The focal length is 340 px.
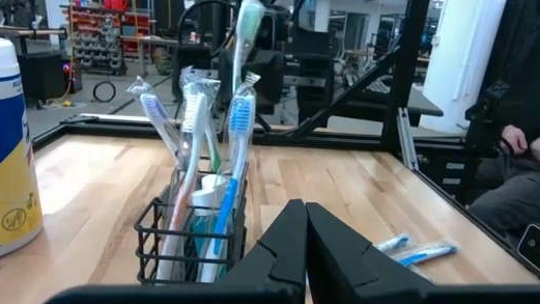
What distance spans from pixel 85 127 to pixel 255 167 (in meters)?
0.387

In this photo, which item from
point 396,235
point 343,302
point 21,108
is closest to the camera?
point 343,302

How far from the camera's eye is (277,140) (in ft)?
2.483

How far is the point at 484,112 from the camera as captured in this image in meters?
0.774

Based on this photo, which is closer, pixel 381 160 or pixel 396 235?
pixel 396 235

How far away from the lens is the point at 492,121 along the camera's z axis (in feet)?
2.492

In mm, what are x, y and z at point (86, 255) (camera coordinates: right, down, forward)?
(-199, 112, 362)

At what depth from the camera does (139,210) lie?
457mm

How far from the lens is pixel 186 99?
265 millimetres

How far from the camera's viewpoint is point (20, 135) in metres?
0.341

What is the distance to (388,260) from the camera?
0.220 ft

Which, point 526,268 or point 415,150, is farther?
point 415,150

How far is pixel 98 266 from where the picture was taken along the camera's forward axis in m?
0.349

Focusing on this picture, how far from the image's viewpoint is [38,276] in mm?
329

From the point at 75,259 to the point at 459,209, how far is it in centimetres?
54.3

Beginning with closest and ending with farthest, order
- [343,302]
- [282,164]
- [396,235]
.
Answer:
1. [343,302]
2. [396,235]
3. [282,164]

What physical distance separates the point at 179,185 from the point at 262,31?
9.23 inches

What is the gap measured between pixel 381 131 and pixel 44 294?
2.237 ft

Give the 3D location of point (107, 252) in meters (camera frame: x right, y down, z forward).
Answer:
(-0.180, 0.111, 0.370)

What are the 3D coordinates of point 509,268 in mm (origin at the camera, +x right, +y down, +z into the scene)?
(293, 142, 401)

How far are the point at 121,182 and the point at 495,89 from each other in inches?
31.78

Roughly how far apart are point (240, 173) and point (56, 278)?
22.6cm

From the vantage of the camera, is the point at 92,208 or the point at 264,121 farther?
the point at 264,121
